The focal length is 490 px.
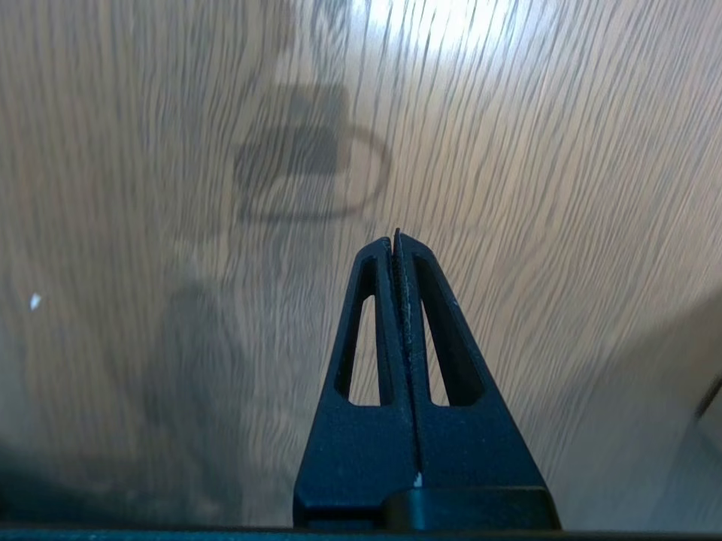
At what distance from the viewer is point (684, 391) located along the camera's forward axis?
454mm

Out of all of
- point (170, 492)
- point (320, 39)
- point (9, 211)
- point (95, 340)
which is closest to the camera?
point (320, 39)

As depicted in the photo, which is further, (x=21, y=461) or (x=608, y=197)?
(x=21, y=461)

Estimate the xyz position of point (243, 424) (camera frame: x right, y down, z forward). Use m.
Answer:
(-0.109, 0.140, 0.440)

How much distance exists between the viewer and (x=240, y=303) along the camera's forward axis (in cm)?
37.9

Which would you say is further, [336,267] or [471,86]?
[336,267]

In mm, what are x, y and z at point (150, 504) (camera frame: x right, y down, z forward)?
(-216, 239, 486)

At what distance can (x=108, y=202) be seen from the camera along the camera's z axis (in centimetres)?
33.4

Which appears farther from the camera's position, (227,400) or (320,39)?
(227,400)

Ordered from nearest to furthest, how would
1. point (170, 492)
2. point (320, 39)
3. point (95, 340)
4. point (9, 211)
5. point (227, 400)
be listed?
point (320, 39)
point (9, 211)
point (95, 340)
point (227, 400)
point (170, 492)

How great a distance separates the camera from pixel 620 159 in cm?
34.6

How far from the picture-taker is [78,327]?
38.1cm

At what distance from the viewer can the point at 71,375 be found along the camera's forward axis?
0.403m

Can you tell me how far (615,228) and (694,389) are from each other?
20.5cm

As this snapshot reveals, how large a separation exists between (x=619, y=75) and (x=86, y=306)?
0.419 metres

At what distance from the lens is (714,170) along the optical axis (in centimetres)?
35.5

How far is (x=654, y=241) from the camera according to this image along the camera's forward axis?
0.378 m

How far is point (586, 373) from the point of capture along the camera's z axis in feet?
1.430

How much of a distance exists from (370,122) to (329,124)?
1.06 inches

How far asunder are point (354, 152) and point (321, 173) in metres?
0.027

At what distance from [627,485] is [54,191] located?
0.602 meters

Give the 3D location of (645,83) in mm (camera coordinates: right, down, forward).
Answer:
(189, -125, 322)

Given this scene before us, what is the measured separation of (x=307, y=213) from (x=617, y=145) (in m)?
0.224
